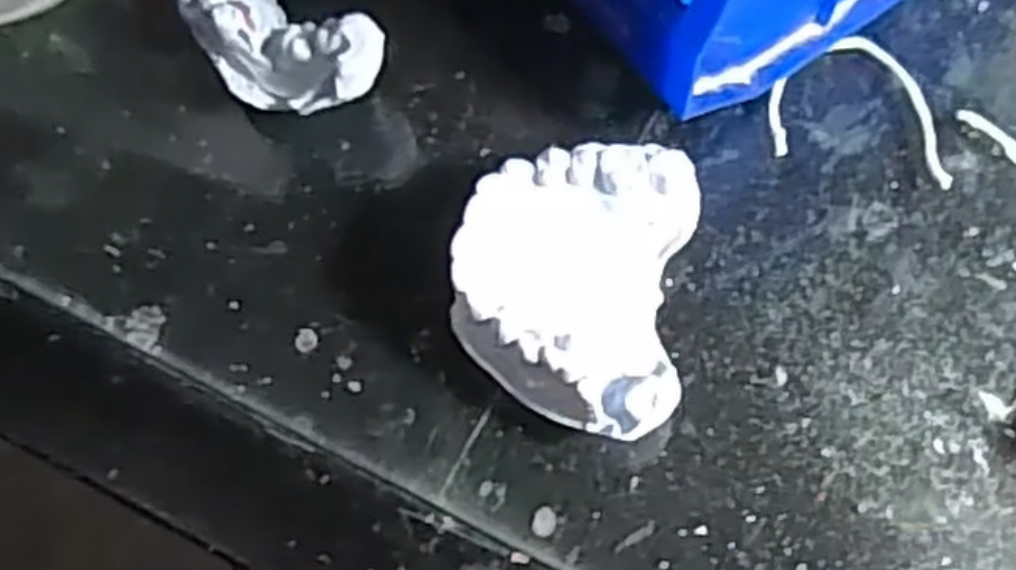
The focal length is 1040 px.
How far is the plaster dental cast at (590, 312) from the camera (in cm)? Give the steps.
Endpoints: (590, 143), (590, 434)
Real span ~ 7.1 cm
Apparent span = 434 - 143 = 291 px
Distance from the camera = focal length * real span / apparent span = 1040 * 7.1 / 291 = 25.4 cm
